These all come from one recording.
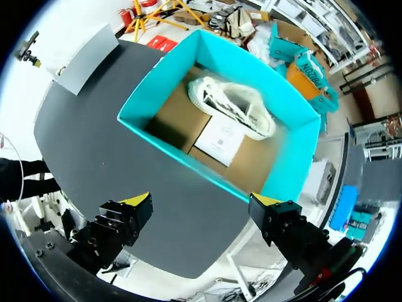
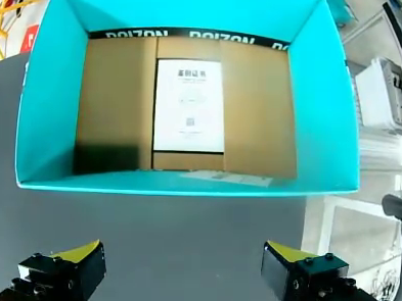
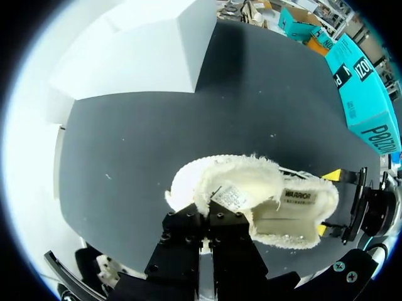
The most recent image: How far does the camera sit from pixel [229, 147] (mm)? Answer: 193 millimetres
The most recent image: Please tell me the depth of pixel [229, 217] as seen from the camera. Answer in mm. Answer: 81 millimetres
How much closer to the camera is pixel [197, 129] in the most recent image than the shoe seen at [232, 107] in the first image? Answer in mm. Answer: 85 millimetres
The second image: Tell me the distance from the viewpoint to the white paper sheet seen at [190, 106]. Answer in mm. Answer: 355 millimetres
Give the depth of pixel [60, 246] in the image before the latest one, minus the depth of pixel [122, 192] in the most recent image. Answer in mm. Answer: 121 millimetres
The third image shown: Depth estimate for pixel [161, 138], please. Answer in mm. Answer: 200 millimetres
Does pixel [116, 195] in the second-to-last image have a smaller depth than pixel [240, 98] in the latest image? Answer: No
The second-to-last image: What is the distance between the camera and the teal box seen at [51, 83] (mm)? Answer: 241 millimetres
